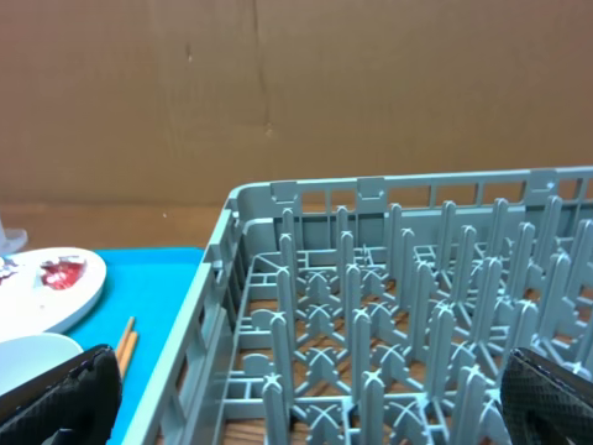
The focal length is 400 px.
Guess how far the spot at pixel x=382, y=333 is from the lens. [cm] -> ~34.8 cm
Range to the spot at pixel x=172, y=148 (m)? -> ~0.634 m
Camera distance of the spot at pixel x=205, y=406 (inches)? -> ~9.5 in
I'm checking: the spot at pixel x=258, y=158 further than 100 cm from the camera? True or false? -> False
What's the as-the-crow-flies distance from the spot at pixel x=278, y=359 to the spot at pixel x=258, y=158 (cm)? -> ~40.8 cm
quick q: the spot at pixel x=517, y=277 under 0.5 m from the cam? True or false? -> True
